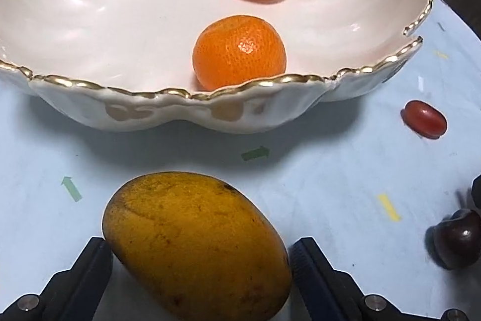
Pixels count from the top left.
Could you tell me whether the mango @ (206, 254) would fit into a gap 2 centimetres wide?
No
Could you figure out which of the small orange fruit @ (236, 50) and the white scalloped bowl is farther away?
The white scalloped bowl
